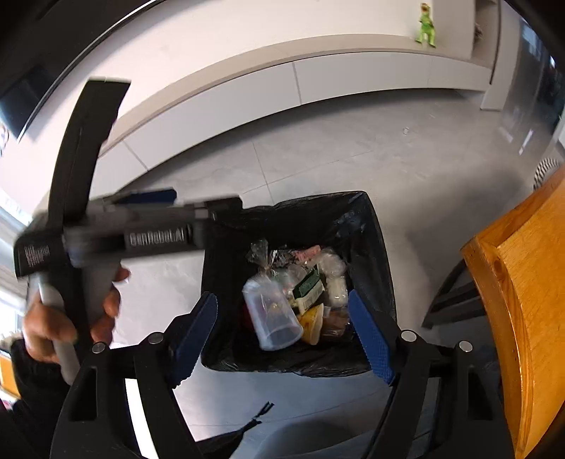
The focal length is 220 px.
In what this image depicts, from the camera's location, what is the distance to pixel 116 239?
8.4 centimetres

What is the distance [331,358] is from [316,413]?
0.261 metres

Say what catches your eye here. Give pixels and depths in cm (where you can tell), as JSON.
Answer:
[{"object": "green-and-white wrapper", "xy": [307, 286], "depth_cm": 48.8}, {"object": "yellow wrapper", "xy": [312, 323], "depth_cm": 44.4}, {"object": "long white low cabinet", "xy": [317, 81], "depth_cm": 57.4}, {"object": "clear plastic cup", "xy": [272, 317]}]

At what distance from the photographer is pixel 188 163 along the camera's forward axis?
0.890m

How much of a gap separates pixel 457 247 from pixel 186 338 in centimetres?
71.4

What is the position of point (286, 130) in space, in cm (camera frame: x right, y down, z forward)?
(1.5, -45.8, 84.2)

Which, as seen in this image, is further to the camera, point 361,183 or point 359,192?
point 361,183

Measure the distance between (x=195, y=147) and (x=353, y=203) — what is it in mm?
863

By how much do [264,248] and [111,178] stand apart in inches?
27.52

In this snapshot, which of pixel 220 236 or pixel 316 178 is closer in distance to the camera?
pixel 220 236

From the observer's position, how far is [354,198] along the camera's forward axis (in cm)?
40.3

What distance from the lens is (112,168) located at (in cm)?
60.4

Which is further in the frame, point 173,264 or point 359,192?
point 173,264

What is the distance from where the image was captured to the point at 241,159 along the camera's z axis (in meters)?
0.816

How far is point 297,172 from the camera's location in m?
0.729

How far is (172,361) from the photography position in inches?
2.53

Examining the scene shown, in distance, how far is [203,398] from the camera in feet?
1.548

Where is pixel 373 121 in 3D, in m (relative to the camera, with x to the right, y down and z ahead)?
(0.390, -0.502, 0.781)
